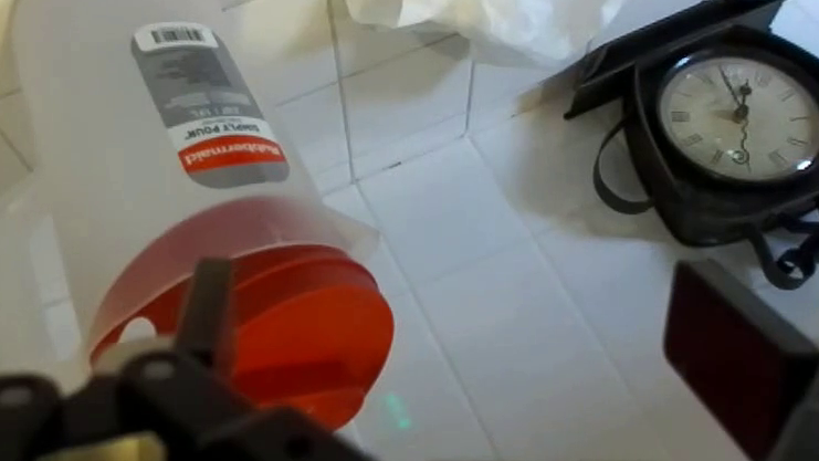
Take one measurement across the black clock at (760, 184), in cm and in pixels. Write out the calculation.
True size ≈ 24.1 cm
Endpoints: (672, 17), (809, 276)
Size in pixels = √((809 − 672)² + (276 − 17)²) = 293 px
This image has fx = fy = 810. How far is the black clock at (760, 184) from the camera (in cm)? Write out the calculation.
Depth = focal length × true size ÷ size in pixels = 810 × 24.1 ÷ 293 = 66.6 cm
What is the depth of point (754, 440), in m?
0.132
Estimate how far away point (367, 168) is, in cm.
71.1
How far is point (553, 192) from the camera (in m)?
0.696
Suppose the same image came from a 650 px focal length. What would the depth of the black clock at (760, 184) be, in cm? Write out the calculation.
Depth = focal length × true size ÷ size in pixels = 650 × 24.1 ÷ 293 = 53.5 cm
